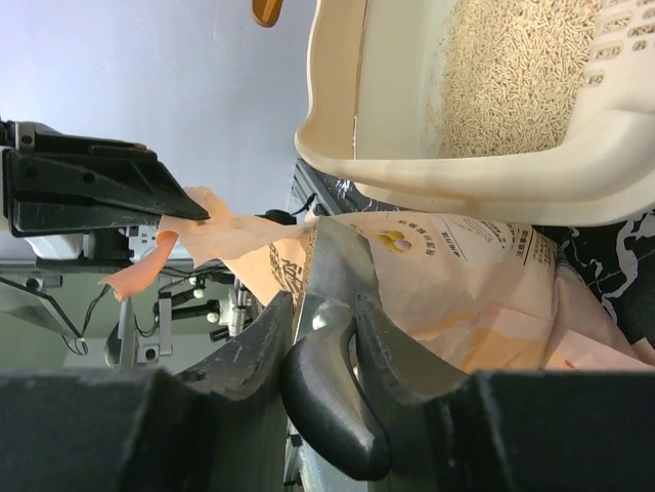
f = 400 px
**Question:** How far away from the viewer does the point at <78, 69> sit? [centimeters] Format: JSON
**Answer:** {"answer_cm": 73.2}

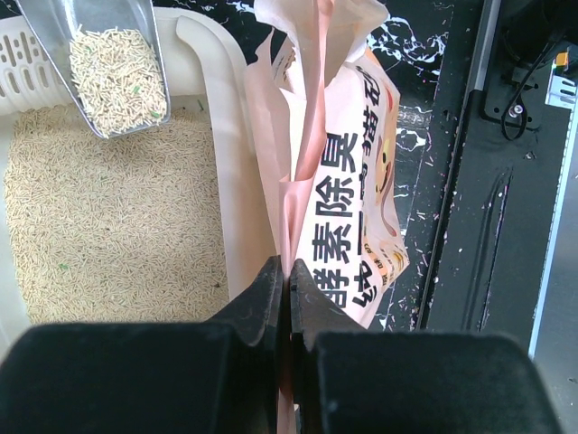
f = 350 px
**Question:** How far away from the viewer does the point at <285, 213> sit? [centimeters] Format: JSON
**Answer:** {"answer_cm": 12.4}

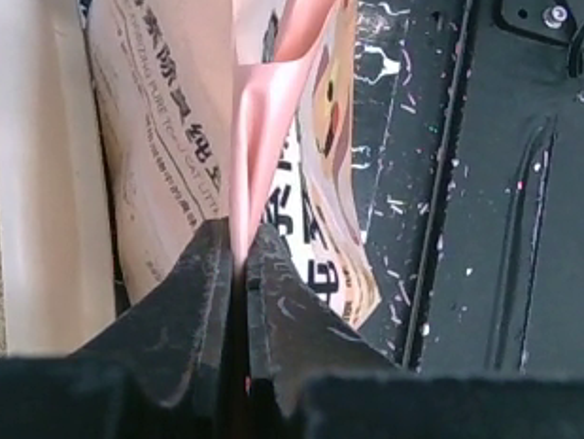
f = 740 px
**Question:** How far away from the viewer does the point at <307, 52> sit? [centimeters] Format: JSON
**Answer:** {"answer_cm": 13.1}

